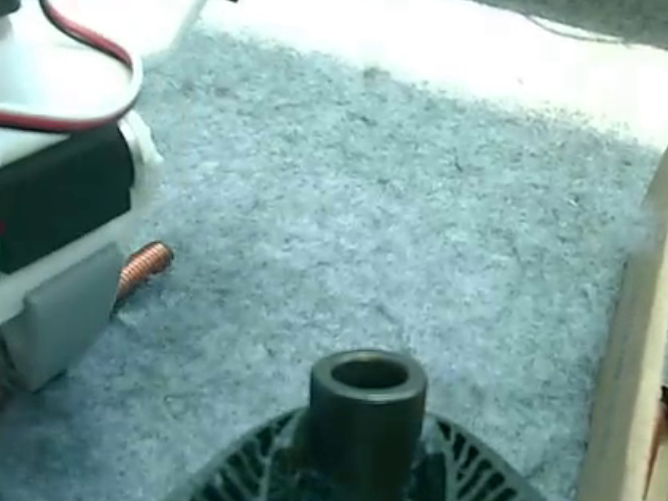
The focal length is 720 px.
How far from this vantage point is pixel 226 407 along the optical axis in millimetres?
207

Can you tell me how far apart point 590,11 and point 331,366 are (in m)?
0.291

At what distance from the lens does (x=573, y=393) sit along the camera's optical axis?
20.8 cm

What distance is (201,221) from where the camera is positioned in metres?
0.252

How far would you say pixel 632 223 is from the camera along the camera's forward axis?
10.01 inches

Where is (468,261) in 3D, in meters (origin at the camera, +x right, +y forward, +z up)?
(0.046, 0.241, -0.004)

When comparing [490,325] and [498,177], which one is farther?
[498,177]

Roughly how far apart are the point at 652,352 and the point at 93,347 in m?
0.157

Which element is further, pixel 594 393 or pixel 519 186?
pixel 519 186

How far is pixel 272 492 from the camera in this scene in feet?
0.337

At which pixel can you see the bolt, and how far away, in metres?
(143, 266), 0.232 metres

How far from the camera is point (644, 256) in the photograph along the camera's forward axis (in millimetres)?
202

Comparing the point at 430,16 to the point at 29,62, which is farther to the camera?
the point at 430,16

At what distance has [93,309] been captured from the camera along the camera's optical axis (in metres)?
0.185

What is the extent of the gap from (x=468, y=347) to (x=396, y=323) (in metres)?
0.024

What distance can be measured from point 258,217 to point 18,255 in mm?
109

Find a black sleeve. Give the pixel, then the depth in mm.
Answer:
(365, 454), 108 mm

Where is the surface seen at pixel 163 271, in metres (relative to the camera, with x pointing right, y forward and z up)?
(-0.055, 0.238, -0.007)

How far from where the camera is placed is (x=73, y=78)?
156mm
